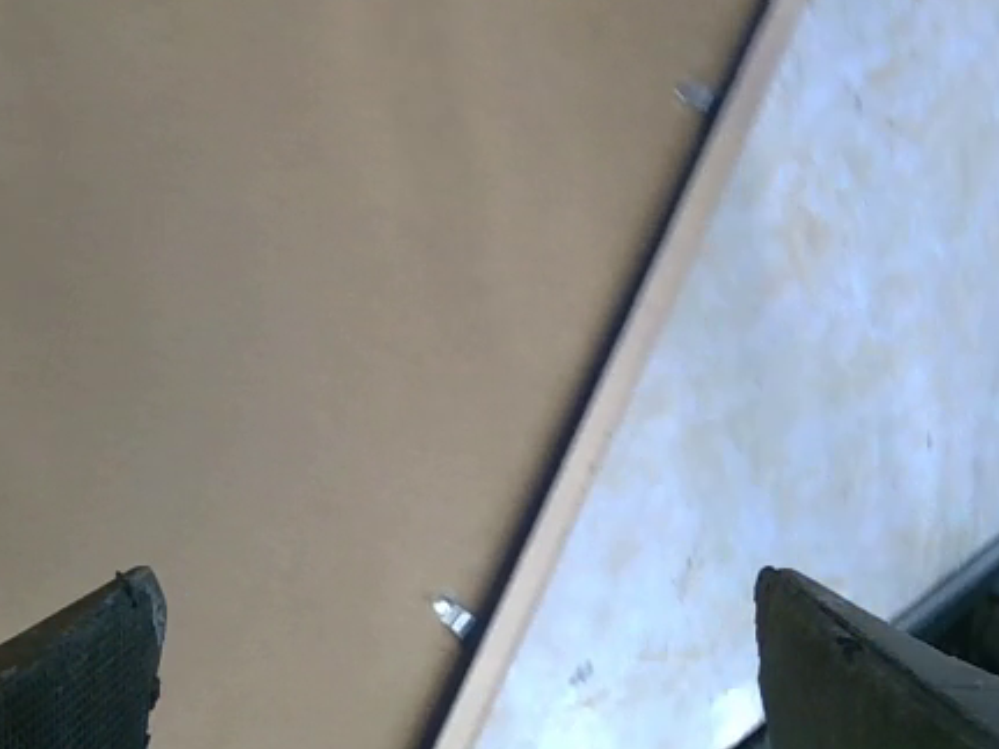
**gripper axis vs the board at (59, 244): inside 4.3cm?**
no

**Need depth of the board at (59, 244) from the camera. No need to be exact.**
23cm

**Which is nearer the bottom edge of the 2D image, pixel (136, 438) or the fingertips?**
the fingertips

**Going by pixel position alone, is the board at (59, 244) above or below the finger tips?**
above

